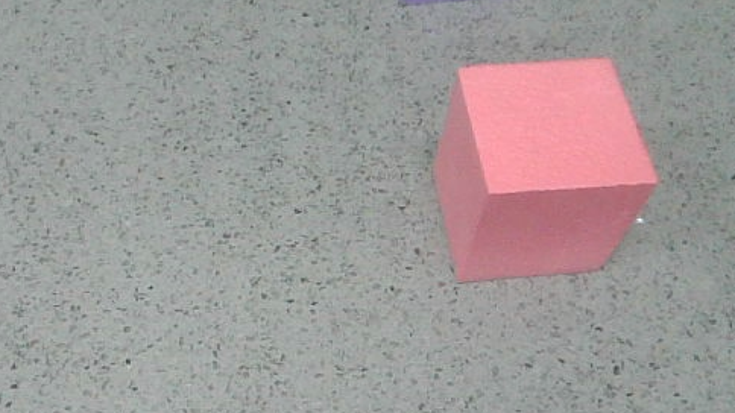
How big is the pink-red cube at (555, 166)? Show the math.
True size ≈ 8.2 cm
Endpoints: (436, 176), (648, 159)
Size in the image = √((648 - 436)² + (176 - 159)²) = 213 px
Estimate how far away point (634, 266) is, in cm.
30.6
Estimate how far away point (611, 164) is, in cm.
25.7
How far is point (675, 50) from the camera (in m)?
0.366
